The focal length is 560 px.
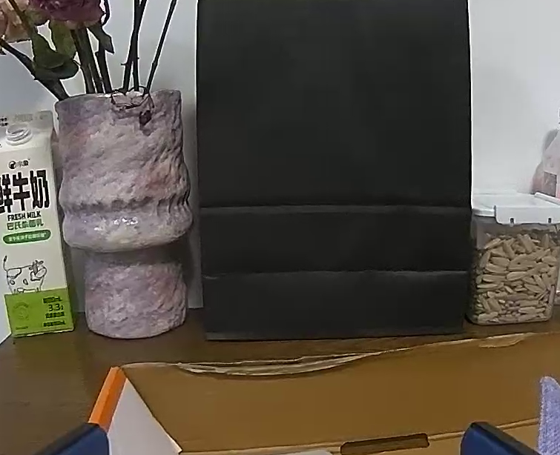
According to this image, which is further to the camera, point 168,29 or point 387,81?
point 168,29

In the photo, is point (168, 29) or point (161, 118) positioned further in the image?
point (168, 29)

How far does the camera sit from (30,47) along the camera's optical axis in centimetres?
49.2

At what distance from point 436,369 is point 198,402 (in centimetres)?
15.0

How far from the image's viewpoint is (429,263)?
1.692ft

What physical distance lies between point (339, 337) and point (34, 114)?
0.394 m

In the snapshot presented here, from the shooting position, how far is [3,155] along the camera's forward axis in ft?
1.685

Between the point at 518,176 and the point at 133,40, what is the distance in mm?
452

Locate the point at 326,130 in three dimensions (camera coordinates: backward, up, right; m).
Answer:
(-0.503, 0.089, 0.042)

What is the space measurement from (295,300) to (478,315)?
0.622ft

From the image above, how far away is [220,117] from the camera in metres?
0.502

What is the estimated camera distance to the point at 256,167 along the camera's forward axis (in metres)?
0.509

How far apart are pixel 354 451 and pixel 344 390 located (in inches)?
1.71

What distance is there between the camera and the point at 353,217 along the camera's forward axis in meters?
0.513

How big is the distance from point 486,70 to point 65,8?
1.481 ft

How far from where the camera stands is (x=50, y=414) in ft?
1.279

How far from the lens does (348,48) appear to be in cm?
49.0

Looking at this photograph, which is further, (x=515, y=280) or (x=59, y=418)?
(x=515, y=280)

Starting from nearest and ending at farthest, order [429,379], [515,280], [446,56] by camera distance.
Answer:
[429,379], [446,56], [515,280]

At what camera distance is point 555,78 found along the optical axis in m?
0.592

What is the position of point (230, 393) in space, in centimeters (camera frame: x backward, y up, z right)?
(-32.2, -9.9, -3.0)

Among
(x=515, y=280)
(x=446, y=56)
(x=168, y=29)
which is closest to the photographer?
(x=446, y=56)

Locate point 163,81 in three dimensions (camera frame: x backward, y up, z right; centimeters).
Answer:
(-59.6, 16.4, -12.9)
